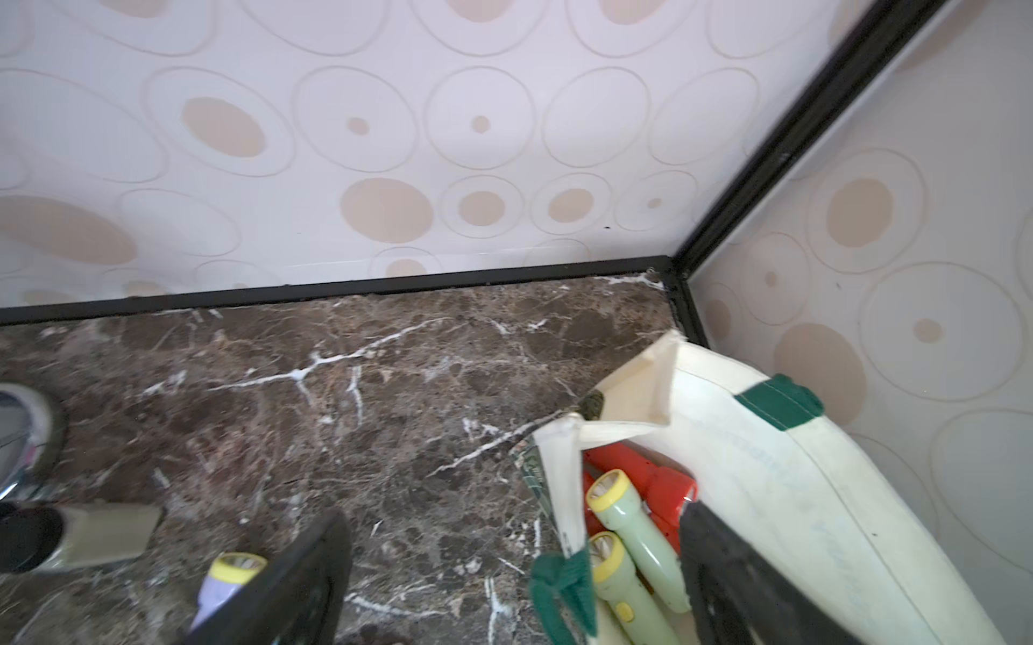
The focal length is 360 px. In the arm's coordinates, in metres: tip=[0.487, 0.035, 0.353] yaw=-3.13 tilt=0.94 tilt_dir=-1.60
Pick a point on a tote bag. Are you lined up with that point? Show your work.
Tote bag: at (811, 503)
Where the gripper would land if lowered straight down: (496, 520)
Offset right in the picture ~ 0.223 m
Offset up in the picture ~ 0.012 m
Picture right, in the arm's axes = (cos(yaw), sin(yaw)) = (cos(-3.13), sin(-3.13)) = (-1.000, -0.012)
Picture up, in the arm's axes = (-sin(yaw), cos(yaw)) = (0.012, -1.000)
Move = offset right * picture right + offset up * picture up = 0.223 * (-1.000, -0.012) + 0.012 * (0.012, -1.000) = (-0.223, -0.015) m
New position = tip + move = (0.487, 0.035) + (-0.223, -0.015) = (0.264, 0.020) m
Length of the move = sqrt((-0.223)**2 + (-0.015)**2) = 0.224 m
Lined up (within 0.02 m)? 0.224 >= 0.02, so no
